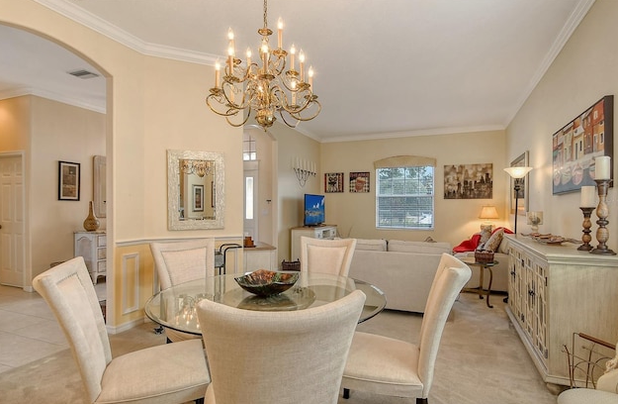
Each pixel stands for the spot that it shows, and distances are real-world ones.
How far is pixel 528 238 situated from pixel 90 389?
3.55 meters

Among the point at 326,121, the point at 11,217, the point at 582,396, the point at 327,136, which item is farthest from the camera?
the point at 327,136

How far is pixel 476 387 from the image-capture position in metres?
2.34

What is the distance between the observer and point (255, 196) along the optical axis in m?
7.03

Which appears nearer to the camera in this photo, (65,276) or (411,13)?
(65,276)

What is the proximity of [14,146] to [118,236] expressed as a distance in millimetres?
3171

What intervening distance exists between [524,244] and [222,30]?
10.5 ft

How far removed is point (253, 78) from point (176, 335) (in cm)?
174

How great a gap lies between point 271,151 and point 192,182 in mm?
2969

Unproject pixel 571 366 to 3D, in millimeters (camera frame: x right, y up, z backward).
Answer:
(1629, -1023, -2151)

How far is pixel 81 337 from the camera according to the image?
140 cm

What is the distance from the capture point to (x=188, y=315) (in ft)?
5.88

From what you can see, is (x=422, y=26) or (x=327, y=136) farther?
(x=327, y=136)

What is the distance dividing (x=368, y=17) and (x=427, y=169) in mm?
5093

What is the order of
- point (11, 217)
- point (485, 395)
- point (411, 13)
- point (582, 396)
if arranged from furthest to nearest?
1. point (11, 217)
2. point (411, 13)
3. point (485, 395)
4. point (582, 396)

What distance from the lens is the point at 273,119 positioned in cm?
244

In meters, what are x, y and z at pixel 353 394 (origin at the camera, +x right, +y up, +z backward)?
(0.29, -1.26, -2.27)

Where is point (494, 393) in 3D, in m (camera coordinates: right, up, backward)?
(1.22, -1.25, -2.26)

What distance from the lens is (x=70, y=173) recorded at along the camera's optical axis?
535 centimetres

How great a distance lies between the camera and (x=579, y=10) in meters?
2.74

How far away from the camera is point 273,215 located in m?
6.34

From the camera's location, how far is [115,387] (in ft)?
4.89

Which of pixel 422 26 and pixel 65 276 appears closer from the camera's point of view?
pixel 65 276
